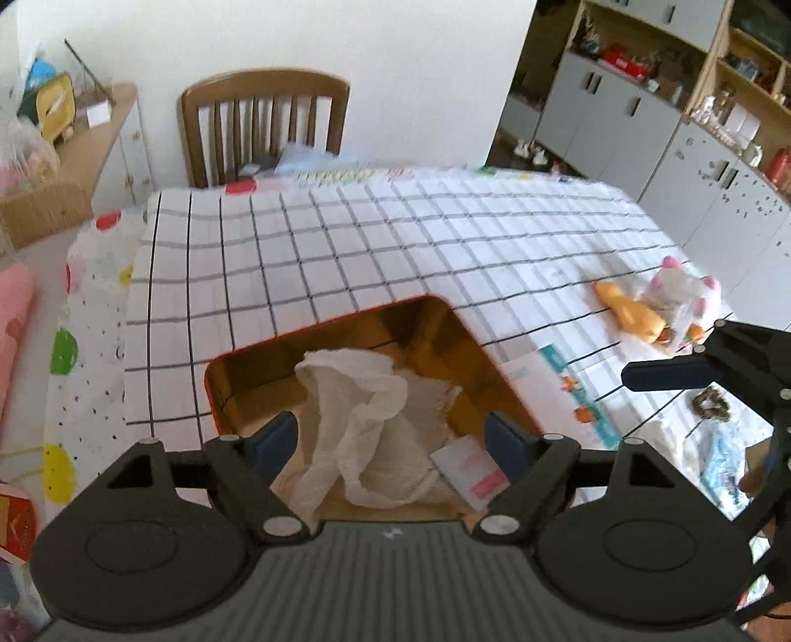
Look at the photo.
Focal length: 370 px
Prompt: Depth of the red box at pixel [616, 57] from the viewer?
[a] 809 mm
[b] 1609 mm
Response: [b]

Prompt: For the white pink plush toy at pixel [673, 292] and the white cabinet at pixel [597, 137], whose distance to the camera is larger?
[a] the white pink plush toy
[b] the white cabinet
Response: [b]

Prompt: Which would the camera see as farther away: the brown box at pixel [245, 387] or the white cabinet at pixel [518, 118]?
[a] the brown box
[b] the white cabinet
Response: [b]

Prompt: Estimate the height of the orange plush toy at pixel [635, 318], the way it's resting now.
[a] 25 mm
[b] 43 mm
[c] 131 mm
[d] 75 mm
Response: [b]

